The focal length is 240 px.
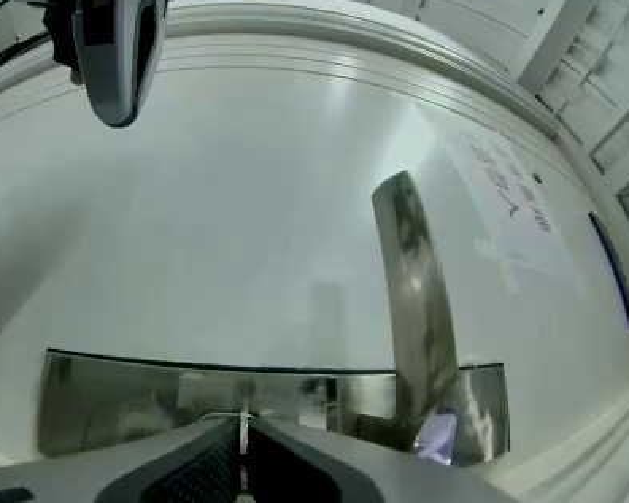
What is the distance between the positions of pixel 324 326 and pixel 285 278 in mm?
41

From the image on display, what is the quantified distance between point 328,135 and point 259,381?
9.96 inches

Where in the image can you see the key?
[245,413]

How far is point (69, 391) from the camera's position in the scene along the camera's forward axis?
7.9cm

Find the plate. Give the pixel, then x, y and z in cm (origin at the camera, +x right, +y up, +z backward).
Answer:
(115,399), at (-11.0, -8.1, -8.7)

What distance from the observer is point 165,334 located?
0.399 ft

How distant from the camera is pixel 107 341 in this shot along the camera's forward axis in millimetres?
107

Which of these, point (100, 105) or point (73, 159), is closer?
point (100, 105)

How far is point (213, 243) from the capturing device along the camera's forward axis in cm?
16.3

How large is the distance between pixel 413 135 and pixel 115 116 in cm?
33.1

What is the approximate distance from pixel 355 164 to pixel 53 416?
1.065 feet

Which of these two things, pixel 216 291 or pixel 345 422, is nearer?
pixel 345 422

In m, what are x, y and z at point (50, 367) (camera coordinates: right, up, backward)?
(-0.169, -0.068, -0.083)

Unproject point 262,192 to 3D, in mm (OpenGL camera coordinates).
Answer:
(-41, 50, -199)

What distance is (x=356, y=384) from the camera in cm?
13.1

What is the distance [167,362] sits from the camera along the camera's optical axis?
0.113 m

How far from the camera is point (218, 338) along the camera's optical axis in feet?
0.425

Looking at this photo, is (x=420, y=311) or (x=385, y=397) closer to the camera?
(x=420, y=311)

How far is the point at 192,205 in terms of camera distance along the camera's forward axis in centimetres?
17.7
